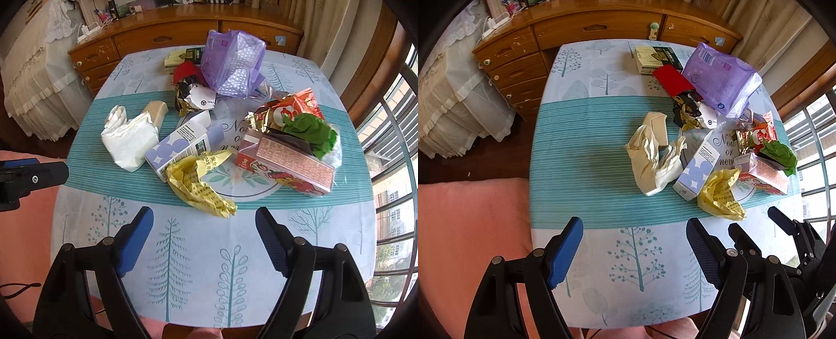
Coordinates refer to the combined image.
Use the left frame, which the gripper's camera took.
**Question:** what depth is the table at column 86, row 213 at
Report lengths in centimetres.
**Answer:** 21.4 centimetres.

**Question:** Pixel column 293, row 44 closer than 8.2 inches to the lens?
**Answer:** No.

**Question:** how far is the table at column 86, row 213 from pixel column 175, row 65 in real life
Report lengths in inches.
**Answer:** 14.2 inches.

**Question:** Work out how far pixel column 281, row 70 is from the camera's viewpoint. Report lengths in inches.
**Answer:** 13.8 inches.

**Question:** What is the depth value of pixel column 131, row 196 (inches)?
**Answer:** 8.9 inches.

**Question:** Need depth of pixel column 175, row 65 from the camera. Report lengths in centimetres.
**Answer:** 31.9 centimetres.

